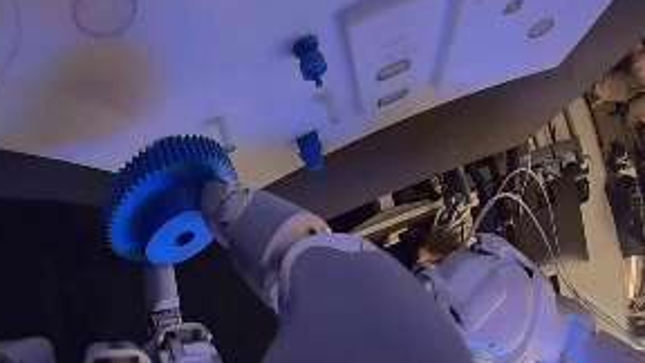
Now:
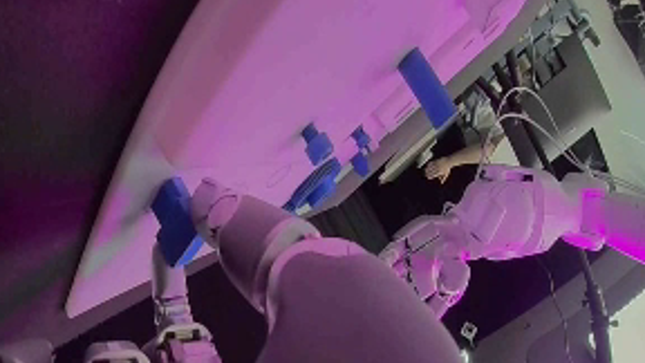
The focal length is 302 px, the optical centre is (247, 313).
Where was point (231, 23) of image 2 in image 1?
out of view
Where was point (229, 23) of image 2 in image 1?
out of view
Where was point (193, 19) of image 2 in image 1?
out of view
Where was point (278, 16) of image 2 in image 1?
out of view
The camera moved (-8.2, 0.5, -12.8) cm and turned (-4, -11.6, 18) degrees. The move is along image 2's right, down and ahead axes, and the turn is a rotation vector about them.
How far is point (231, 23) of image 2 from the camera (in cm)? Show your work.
In image 1: out of view, so can't triangulate
Depth by eye ≈ 6.5 cm
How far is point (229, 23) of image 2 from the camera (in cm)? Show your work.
In image 1: out of view, so can't triangulate
Depth by eye ≈ 6.5 cm
